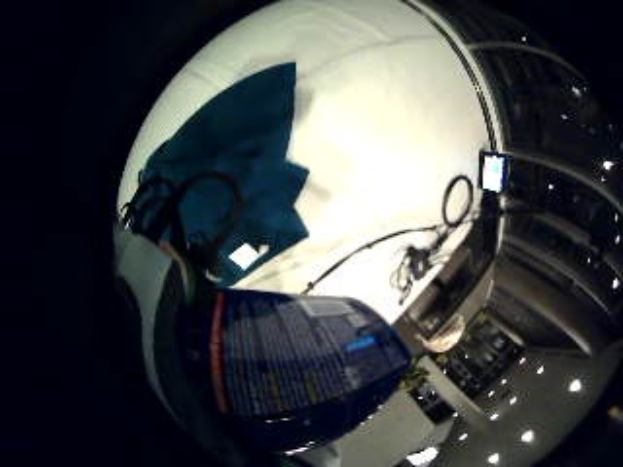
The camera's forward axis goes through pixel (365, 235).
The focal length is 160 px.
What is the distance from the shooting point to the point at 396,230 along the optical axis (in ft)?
1.091

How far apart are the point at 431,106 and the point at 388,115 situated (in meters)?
0.122

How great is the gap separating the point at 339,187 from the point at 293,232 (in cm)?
10.1

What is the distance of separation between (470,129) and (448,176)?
0.179m

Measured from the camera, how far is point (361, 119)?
0.207m

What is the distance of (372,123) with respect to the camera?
0.217 m

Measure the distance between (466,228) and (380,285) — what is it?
356 millimetres

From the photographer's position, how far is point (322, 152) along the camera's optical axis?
20.6 centimetres

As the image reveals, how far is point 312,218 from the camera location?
0.794 feet

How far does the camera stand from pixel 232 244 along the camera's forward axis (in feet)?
0.617

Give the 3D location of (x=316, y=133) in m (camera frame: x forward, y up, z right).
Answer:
(0.190, 0.145, -0.069)

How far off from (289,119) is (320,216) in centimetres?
15.5

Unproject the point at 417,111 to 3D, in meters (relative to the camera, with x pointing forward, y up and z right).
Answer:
(0.238, 0.241, 0.102)

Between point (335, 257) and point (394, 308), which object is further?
point (394, 308)

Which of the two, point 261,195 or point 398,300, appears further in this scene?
point 398,300

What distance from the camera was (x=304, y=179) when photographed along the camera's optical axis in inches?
8.08

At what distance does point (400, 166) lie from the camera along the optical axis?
27.2 centimetres

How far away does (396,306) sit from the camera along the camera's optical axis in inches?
18.57

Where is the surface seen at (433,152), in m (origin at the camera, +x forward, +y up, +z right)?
(0.292, 0.177, 0.145)

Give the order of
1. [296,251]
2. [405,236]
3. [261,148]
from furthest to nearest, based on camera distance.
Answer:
[405,236]
[296,251]
[261,148]

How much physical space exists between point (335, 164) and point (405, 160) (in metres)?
0.134

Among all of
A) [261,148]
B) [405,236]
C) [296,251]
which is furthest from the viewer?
[405,236]
